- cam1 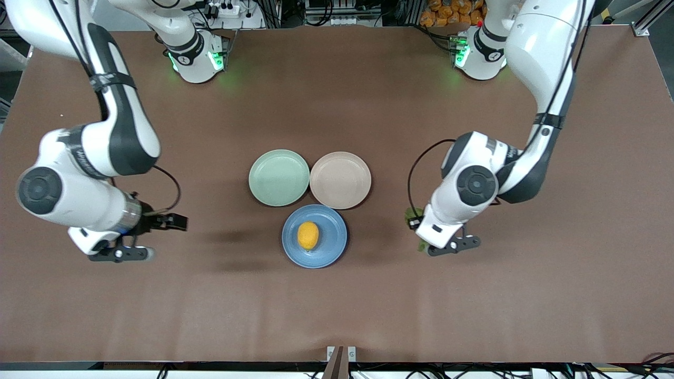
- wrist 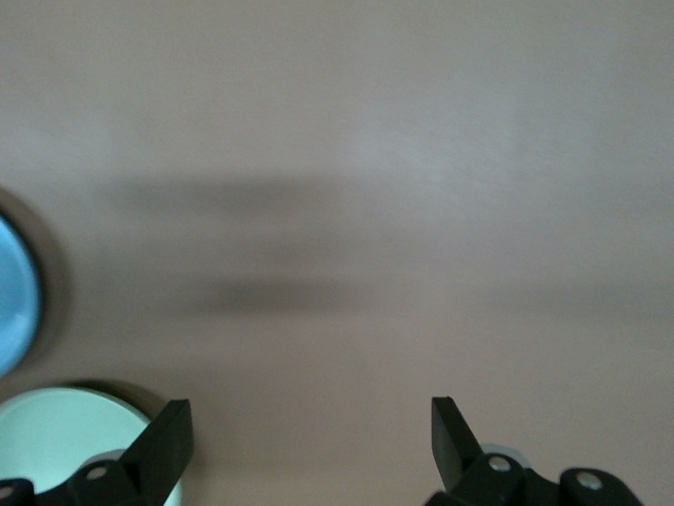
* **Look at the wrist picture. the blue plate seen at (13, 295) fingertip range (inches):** 14
